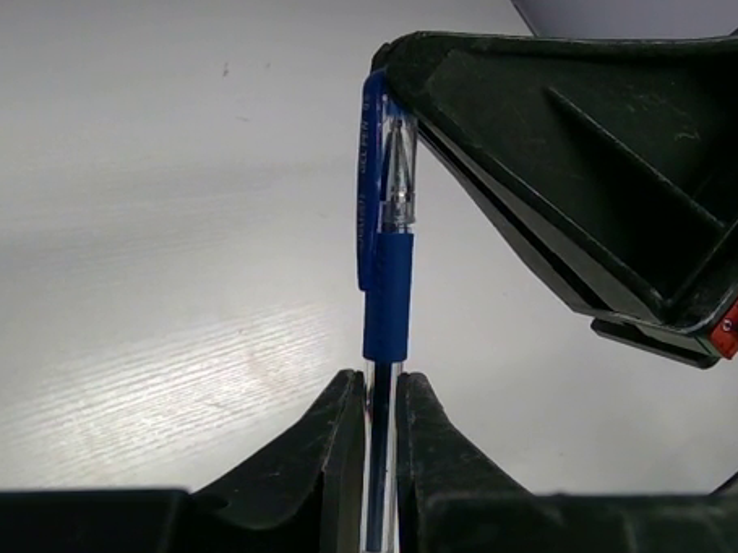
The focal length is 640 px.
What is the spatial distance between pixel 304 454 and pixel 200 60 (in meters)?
0.528

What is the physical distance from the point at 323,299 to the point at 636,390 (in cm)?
31.2

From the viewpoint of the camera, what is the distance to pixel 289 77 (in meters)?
0.596

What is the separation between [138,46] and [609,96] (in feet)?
1.605

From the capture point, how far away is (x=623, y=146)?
0.137m

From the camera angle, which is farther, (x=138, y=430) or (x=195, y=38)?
(x=195, y=38)

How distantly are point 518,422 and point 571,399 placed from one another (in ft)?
0.224

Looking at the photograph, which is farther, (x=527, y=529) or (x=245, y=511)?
(x=245, y=511)

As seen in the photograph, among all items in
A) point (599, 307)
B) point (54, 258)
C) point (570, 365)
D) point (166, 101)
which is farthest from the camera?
point (570, 365)

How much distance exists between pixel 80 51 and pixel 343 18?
275 millimetres

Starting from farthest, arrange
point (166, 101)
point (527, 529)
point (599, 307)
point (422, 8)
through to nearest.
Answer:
point (422, 8)
point (166, 101)
point (599, 307)
point (527, 529)

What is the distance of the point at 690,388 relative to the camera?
0.610 metres

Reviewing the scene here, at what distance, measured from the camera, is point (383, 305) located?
141 mm

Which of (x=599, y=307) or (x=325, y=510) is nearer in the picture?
(x=325, y=510)

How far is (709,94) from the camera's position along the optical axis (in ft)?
0.465

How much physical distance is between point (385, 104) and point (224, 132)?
0.415m

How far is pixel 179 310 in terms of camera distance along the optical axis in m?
0.430

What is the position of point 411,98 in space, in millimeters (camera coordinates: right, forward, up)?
(9, 136, 38)

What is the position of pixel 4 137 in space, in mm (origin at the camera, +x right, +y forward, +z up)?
(-245, 445, 93)

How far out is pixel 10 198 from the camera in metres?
0.423

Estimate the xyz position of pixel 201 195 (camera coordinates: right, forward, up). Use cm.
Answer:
(-12.4, 48.7, 6.0)

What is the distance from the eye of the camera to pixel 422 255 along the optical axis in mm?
549

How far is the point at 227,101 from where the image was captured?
548mm
